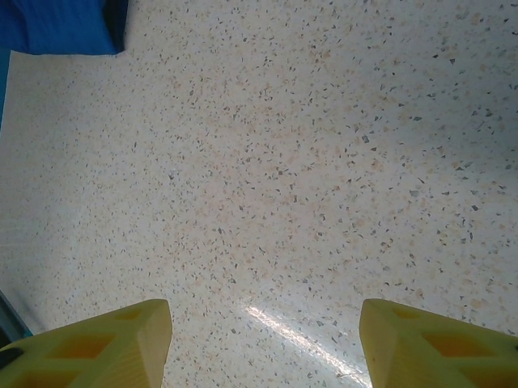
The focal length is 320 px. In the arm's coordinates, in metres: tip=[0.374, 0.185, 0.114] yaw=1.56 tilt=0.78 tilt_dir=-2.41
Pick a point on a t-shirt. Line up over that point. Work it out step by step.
T-shirt: pixel (65, 24)
Where the gripper would land: (366, 270)
Error right in the picture ≈ -0.285 m
Error up in the picture ≈ 0.234 m
Picture right, in the arm's axes = (cos(yaw), sin(yaw)) = (cos(1.56), sin(1.56)) = (0.011, 1.000)
Picture up, in the arm's axes = (-sin(yaw), cos(yaw)) = (-1.000, 0.011)
Move = error right × picture right + error up × picture up = -0.285 × (0.011, 1.000) + 0.234 × (-1.000, 0.011) = (-0.237, -0.282) m
Goal = tip + move = (0.374, 0.185) + (-0.237, -0.282) = (0.137, -0.097) m
Length of the move = √((-0.237)² + (-0.282)²) = 0.368 m
Lined up to begin with (within 0.02 m)? 0.368 ≥ 0.02, so no
